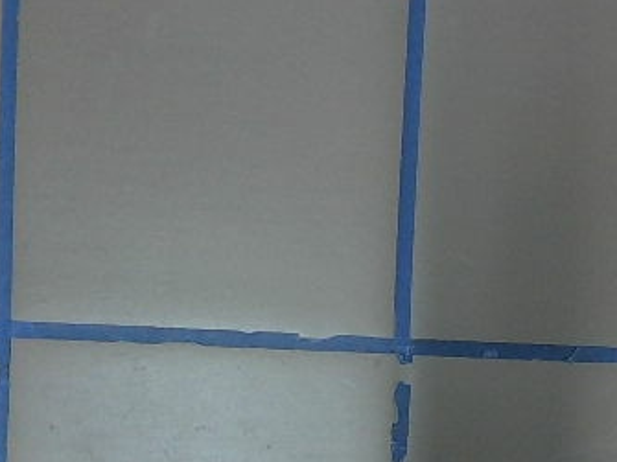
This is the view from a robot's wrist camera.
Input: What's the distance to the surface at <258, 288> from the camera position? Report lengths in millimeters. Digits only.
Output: 518
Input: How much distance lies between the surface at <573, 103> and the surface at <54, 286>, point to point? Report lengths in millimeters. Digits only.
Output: 330
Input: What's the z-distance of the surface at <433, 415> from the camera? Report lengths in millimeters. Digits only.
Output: 506
